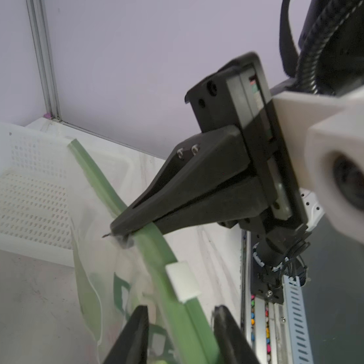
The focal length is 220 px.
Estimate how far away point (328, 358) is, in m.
0.427
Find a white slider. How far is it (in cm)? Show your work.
Pixel: (181, 280)
Endpoints: (175, 262), (190, 299)
Span in the image = sqrt((190 - 175)**2 + (299 - 262)**2) = 40 px
Physical span ~ 1.5 cm
Depth = focal length * physical span / span in the image = 220 * 1.5 / 40 = 8.2 cm
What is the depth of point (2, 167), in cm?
52.9
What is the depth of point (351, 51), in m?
0.127
